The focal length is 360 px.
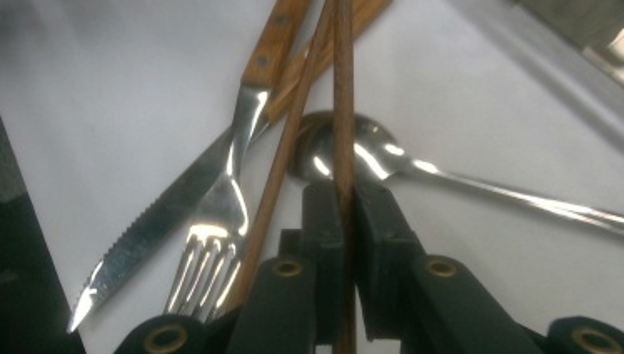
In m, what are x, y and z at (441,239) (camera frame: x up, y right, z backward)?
(-0.024, 0.050, -0.140)

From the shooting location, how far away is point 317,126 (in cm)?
15.6

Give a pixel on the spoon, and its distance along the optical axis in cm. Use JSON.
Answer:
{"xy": [372, 149], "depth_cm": 15.2}

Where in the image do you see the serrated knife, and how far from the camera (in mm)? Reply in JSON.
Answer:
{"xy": [156, 226], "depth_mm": 142}

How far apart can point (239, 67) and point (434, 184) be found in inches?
4.15

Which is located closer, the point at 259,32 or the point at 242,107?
the point at 242,107

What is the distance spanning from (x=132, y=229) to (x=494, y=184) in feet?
0.478

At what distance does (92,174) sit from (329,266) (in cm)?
13.5

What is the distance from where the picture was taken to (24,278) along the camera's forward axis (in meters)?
0.243

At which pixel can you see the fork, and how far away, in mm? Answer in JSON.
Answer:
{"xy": [221, 209], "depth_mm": 143}

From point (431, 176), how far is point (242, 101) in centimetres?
8.3

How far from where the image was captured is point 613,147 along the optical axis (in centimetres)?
15.1

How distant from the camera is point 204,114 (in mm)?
166

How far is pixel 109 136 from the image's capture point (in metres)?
0.164

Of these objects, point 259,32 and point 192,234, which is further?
point 259,32

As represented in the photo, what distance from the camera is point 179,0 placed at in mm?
194

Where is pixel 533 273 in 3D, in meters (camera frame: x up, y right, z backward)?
(-0.036, 0.082, -0.133)

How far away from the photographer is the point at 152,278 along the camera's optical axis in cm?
13.9

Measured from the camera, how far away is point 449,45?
0.574 ft
